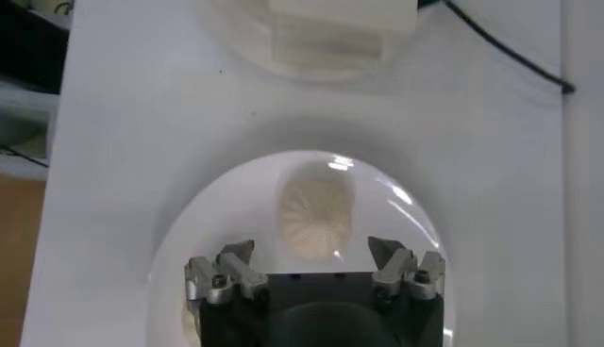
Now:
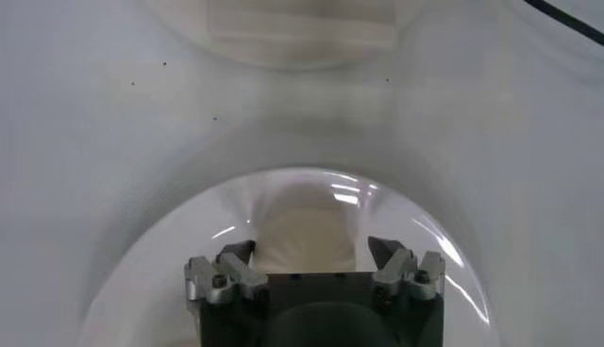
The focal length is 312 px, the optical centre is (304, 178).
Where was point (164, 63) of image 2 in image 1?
[220, 71]
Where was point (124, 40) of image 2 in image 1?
[190, 50]
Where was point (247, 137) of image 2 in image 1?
[275, 130]
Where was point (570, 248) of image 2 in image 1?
[520, 240]
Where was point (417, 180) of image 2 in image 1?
[402, 174]
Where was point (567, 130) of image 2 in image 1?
[525, 147]
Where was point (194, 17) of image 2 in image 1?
[244, 38]
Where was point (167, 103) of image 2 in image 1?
[218, 99]
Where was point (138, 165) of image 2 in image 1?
[192, 143]
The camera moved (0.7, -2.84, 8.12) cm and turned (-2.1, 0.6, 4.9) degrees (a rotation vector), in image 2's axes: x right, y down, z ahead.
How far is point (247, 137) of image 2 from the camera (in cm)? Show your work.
Match in image 1: (275, 130)
Lens distortion: small
With the camera's turn undone = (275, 130) rotated by (2.1, -0.6, -4.9) degrees = (267, 121)
Parallax in x = 267 - 247 = 20 px
Pixels from centre = 267 - 304 = -37 px
Depth = (focal length * move right - pixels from centre * move ahead) / parallax = (312 * 0.7 - (-37) * 8.12) / 20 = (218.4 - (-300.44)) / 20 = 518.84 / 20 = 25.9 cm
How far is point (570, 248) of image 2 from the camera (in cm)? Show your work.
Match in image 1: (520, 240)
Lens distortion: small
With the camera's turn undone = (520, 240) rotated by (2.1, -0.6, -4.9) degrees = (518, 210)
Parallax in x = 518 - 570 = -52 px
Pixels from centre = 518 - 304 = 214 px
Depth = (focal length * move right - pixels from centre * move ahead) / parallax = (312 * 0.7 - 214 * 8.12) / (-52) = (218.4 - 1737.68) / (-52) = -1519.28 / (-52) = 29.2 cm
